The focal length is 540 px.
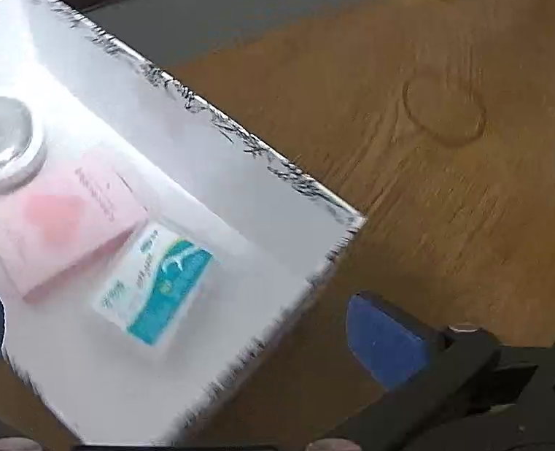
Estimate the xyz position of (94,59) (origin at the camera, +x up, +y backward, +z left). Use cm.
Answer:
(10.1, -30.7, 11.0)

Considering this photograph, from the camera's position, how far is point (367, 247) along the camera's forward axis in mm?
355

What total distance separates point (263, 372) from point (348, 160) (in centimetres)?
16.2

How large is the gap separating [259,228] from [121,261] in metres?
0.083

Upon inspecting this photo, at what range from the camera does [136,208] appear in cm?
32.4

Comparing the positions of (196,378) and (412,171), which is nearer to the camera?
(196,378)

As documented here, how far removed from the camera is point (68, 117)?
36.5cm

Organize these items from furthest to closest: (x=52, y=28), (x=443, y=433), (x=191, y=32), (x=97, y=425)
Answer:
(x=191, y=32) → (x=52, y=28) → (x=97, y=425) → (x=443, y=433)

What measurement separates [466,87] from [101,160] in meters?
0.306

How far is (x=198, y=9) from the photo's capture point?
44.1 cm

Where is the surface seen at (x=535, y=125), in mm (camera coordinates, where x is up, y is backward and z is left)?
(79, -431, -228)

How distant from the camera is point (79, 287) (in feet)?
1.020

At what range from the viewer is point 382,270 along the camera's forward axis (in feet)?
1.146

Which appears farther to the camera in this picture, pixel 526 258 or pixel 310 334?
pixel 526 258

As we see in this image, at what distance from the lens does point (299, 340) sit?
0.320m

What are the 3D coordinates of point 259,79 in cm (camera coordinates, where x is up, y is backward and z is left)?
(11.3, -41.1, 1.3)

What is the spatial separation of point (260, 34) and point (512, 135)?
0.750 ft

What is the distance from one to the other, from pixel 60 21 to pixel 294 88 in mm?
185

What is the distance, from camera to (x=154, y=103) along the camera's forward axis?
0.977ft

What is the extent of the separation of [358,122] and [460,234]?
113mm

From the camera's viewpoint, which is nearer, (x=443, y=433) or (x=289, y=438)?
(x=443, y=433)

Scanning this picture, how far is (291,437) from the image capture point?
0.292 metres

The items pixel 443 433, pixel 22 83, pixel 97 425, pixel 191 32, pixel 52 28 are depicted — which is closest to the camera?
pixel 443 433
